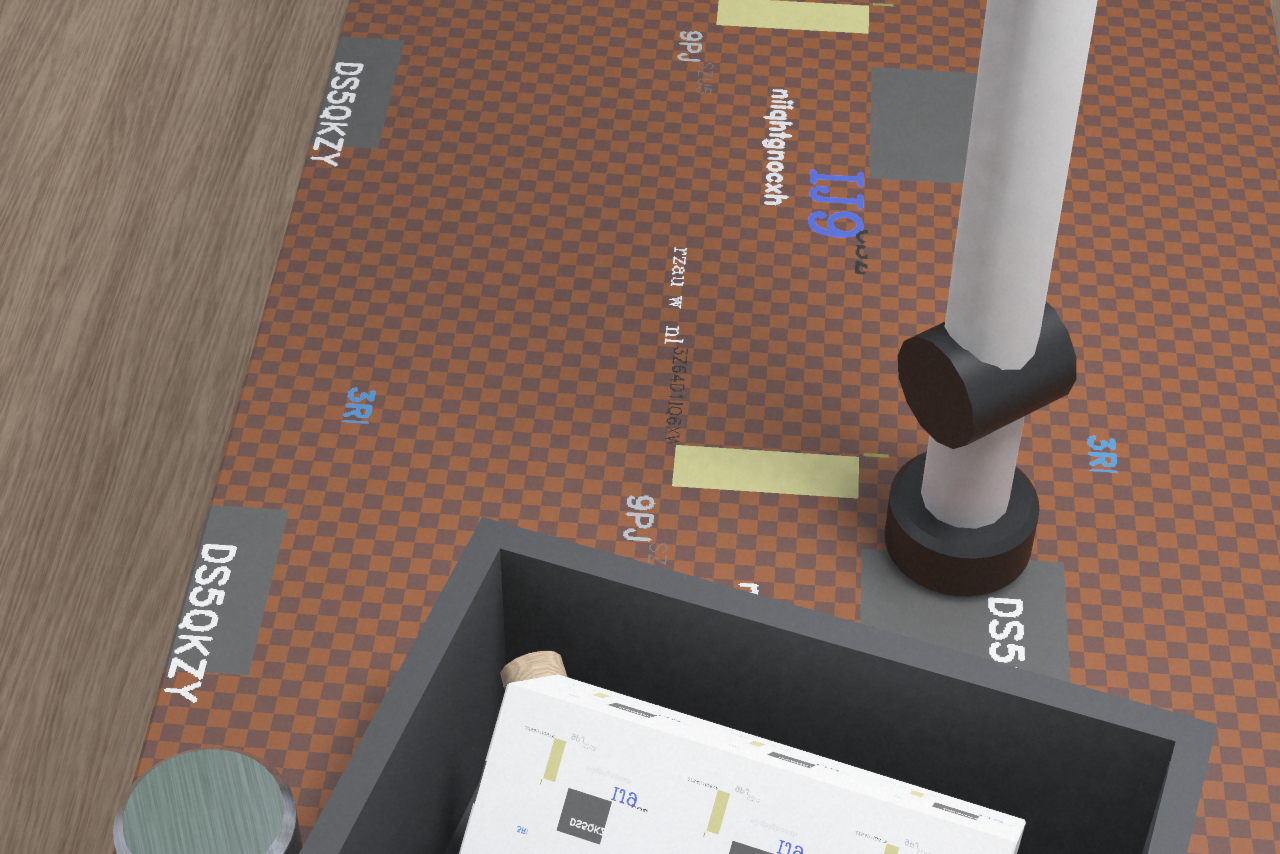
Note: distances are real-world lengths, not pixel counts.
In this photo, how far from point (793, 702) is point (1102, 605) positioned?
20.4 cm

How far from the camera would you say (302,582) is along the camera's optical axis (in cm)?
107.8

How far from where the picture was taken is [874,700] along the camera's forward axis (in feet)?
3.020

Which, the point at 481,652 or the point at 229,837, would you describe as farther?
the point at 481,652

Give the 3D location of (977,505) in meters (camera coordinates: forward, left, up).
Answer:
(1.047, -0.152, -0.035)

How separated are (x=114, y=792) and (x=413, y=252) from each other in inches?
33.95

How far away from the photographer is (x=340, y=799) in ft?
2.798

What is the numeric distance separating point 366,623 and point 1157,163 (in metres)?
0.526

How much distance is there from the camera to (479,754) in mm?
988

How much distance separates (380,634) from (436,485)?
9.3 centimetres

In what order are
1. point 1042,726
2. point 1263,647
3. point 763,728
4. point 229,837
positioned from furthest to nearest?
point 1263,647
point 763,728
point 1042,726
point 229,837

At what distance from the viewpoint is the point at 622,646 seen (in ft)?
3.129

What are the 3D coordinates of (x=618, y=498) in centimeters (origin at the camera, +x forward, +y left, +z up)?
(111.6, 1.0, -3.4)

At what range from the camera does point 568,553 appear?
0.935m

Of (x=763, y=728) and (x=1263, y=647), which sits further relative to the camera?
(x=1263, y=647)

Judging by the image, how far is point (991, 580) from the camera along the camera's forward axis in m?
1.066

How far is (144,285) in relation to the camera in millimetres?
2353

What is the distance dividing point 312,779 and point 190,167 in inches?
61.95

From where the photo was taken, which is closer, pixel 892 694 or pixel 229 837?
pixel 229 837

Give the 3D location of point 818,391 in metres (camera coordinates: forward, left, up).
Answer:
(1.166, -0.089, 0.018)

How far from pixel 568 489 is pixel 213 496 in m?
0.170

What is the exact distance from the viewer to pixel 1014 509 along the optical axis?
106.7 cm

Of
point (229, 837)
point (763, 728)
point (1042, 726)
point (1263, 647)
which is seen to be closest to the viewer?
point (229, 837)
